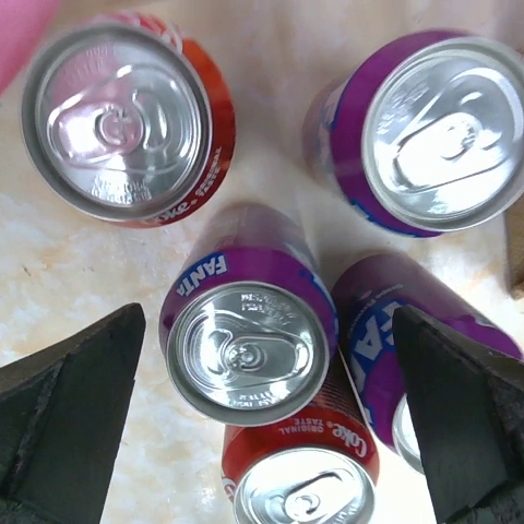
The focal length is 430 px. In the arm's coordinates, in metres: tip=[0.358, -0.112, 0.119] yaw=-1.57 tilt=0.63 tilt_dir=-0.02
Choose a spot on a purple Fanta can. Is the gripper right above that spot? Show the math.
Purple Fanta can: at (250, 355)
Spot straight below the gripper: (269, 317)
Gap right in the picture ≈ -0.006 m
Gap up in the picture ≈ -0.007 m
Picture right, in the arm's axes = (cos(yaw), sin(yaw)) = (cos(-1.57), sin(-1.57)) = (0.001, -1.000)
Picture up, in the arm's axes = (-sin(yaw), cos(yaw)) = (1.000, 0.001)
Move = gap right * picture right + gap up * picture up = -0.006 * (0.001, -1.000) + (-0.007) * (1.000, 0.001) = (-0.007, 0.006) m
New position = tip + move = (0.358, -0.112) + (-0.007, 0.006) = (0.351, -0.106) m
Distance to move = sqrt((-0.007)^2 + 0.006^2) = 0.009 m
Lined up (within 0.02 m)? 0.009 < 0.02, so yes
